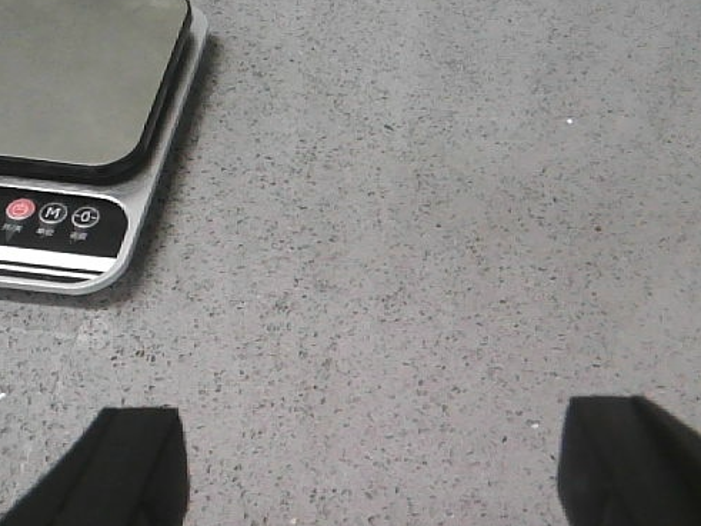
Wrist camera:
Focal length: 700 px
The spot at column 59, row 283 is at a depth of 0.300 m.
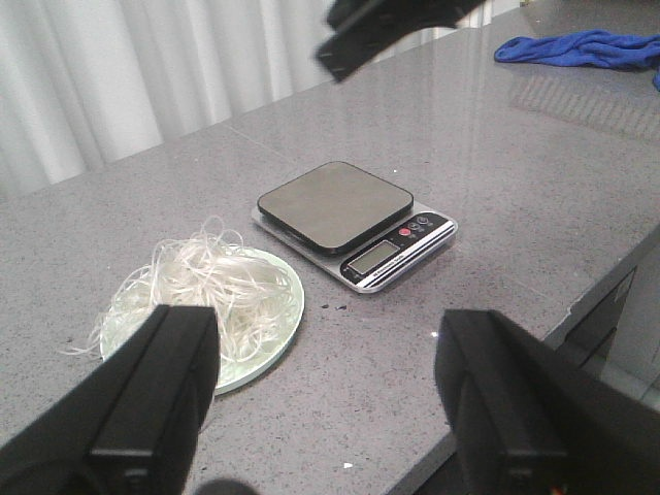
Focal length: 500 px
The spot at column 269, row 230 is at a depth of 0.559 m.
